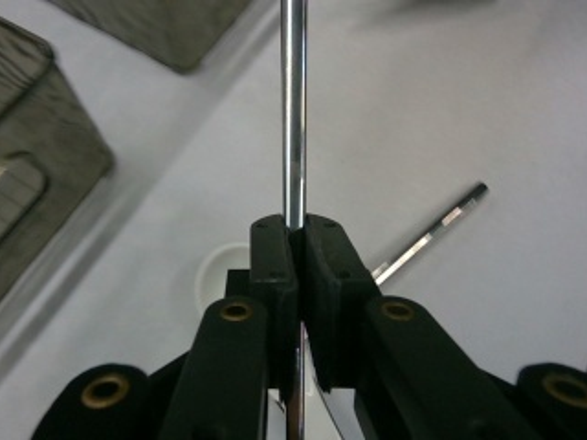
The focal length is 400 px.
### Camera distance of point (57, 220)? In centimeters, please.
Maybe 18.2 cm.

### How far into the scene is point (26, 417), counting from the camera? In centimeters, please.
Around 16.1 cm.

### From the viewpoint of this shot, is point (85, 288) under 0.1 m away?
no

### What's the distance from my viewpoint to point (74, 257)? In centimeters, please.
The depth is 18.6 cm.

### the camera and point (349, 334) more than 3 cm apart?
yes

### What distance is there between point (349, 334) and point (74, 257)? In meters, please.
Roughly 0.164 m.

